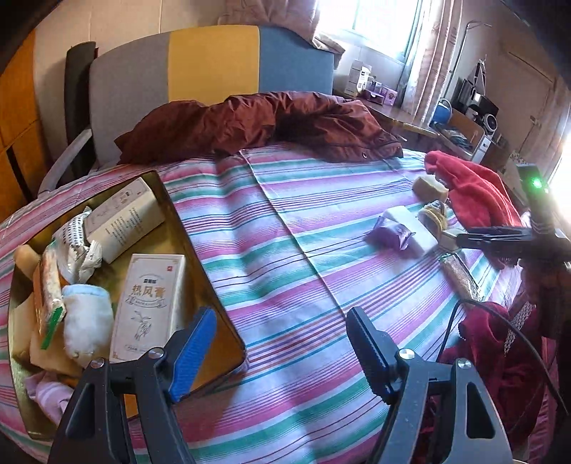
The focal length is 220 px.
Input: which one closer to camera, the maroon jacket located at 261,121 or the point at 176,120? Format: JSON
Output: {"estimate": "point at 176,120"}
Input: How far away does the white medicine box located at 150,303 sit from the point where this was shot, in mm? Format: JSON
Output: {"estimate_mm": 139}
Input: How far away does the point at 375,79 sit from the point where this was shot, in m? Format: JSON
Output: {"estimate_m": 1.059}
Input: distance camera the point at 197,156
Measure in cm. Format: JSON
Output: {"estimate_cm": 36.2}
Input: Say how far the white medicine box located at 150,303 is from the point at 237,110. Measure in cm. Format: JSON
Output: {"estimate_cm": 32.8}
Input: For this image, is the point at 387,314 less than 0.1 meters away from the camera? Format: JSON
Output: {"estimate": false}
